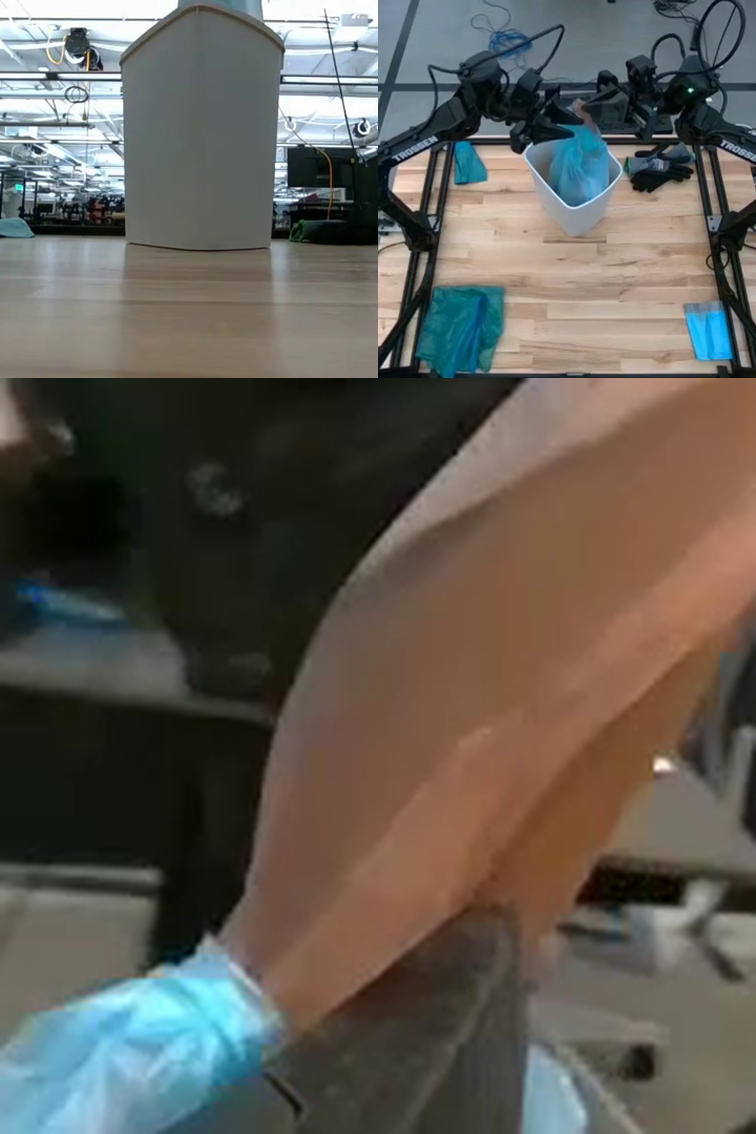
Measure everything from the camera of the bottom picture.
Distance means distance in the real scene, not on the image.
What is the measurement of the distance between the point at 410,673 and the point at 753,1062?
2.499 meters

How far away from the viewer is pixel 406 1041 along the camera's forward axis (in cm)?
8.0

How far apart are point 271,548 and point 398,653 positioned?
0.035 metres

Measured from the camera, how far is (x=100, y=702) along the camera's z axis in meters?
0.891

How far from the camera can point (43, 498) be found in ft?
0.479

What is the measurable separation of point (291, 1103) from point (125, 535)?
8.4 centimetres

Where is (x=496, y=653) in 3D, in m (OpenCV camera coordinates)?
(0.009, -0.008, 0.101)

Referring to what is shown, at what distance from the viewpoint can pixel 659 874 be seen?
1.038 metres

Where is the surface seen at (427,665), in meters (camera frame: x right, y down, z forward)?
(0.004, -0.007, 0.103)

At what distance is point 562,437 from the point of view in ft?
0.312

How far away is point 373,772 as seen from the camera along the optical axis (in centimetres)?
10.6

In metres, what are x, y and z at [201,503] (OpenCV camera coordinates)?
(-0.016, -0.024, 0.133)

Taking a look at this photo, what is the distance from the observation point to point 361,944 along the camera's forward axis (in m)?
0.110

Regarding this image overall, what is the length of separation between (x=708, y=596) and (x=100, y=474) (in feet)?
0.226

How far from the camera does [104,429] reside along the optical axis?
13.4cm

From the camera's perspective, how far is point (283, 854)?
0.365 ft
